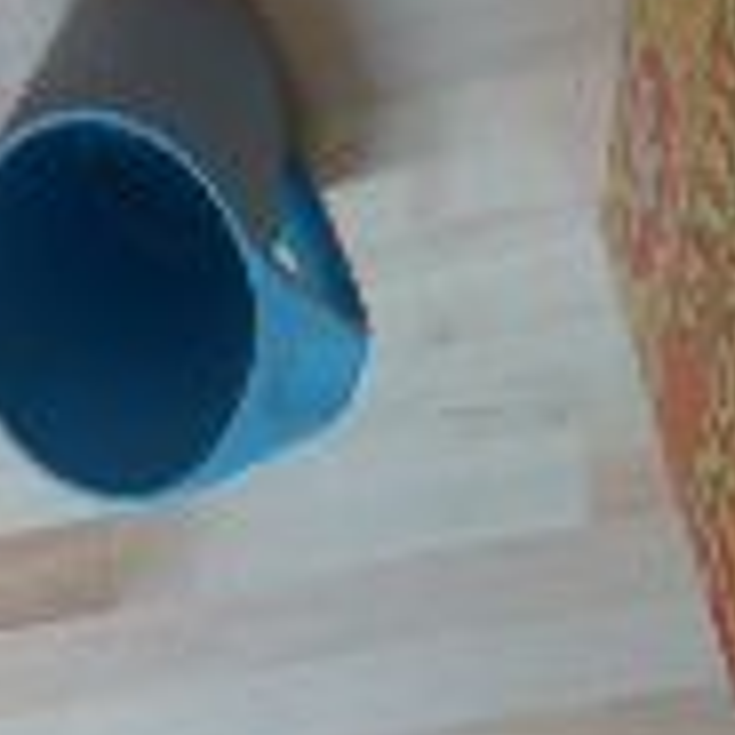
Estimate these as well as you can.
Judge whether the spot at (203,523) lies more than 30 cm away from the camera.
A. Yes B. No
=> A. Yes
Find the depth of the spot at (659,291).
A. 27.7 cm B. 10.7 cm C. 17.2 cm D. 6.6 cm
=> A. 27.7 cm
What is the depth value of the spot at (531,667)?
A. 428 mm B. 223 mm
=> A. 428 mm
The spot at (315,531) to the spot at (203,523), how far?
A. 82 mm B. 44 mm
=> B. 44 mm
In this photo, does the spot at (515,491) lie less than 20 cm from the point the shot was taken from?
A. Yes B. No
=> B. No
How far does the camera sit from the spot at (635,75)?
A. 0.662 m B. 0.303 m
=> B. 0.303 m
